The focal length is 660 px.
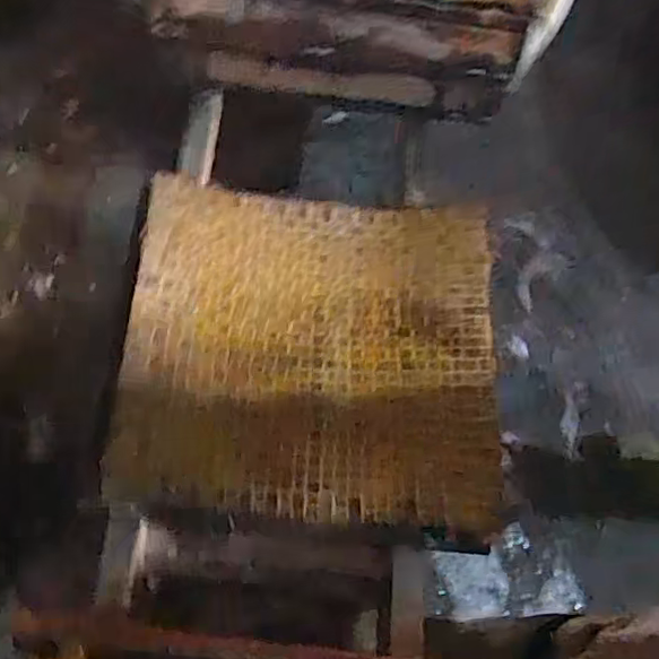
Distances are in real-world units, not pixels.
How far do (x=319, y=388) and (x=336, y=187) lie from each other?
934 mm

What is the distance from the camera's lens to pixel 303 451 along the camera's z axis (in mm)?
827

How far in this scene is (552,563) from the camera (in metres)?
1.238

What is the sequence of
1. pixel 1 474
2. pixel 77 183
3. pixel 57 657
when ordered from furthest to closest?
1. pixel 77 183
2. pixel 1 474
3. pixel 57 657

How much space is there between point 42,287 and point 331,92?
696mm

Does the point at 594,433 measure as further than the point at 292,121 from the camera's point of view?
No

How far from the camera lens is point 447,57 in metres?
1.097

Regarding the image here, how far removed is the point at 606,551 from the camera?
1261 mm

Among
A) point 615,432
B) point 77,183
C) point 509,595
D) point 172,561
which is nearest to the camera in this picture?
point 172,561

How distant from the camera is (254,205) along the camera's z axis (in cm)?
100.3

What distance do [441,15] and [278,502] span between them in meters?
0.733

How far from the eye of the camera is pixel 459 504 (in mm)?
806

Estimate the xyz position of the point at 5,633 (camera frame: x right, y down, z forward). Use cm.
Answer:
(-54.2, 50.7, 99.0)

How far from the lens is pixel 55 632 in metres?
0.631

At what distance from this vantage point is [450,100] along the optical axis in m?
1.153

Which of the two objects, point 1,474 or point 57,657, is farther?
point 1,474

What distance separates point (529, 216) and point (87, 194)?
1.066 m

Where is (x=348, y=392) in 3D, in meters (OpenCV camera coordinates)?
(0.023, 0.087, 0.880)

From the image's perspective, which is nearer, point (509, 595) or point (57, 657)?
point (57, 657)

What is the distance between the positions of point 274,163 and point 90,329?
80.5cm

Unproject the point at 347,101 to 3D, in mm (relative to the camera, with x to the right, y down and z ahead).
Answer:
(23, -368, 1166)

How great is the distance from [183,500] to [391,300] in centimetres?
40.6

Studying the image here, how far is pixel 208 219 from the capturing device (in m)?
0.970
